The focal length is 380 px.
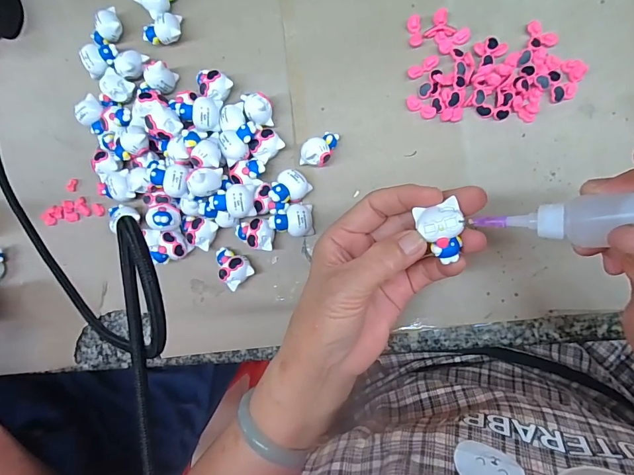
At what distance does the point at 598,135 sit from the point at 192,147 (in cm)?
29.8

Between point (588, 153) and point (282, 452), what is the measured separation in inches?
11.83

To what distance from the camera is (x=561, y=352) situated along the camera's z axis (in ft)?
1.068

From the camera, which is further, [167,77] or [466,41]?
[167,77]

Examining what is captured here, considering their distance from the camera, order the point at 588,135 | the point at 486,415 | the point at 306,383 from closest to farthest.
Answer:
1. the point at 486,415
2. the point at 306,383
3. the point at 588,135

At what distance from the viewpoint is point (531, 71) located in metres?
0.278

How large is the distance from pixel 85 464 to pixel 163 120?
448 mm

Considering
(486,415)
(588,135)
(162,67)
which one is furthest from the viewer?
(162,67)

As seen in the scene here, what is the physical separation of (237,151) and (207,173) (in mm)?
31

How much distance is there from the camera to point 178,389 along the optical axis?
0.522 m

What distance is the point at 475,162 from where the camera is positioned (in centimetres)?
28.4

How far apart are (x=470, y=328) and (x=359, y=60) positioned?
229 millimetres

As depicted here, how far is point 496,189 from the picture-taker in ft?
0.924

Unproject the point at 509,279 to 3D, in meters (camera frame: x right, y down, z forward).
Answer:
(0.142, 0.031, 0.278)

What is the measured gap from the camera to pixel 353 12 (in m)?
0.310

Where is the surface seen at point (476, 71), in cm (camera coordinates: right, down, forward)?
(11.8, -12.3, 28.0)

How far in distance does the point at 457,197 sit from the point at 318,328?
0.354 ft

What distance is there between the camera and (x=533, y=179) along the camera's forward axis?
281 mm

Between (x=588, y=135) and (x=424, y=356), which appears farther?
(x=424, y=356)

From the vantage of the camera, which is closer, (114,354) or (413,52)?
(413,52)

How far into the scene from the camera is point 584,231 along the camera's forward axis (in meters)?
0.166

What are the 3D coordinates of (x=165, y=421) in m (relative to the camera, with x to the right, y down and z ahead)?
(-0.205, 0.249, 0.512)

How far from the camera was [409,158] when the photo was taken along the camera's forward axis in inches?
11.72
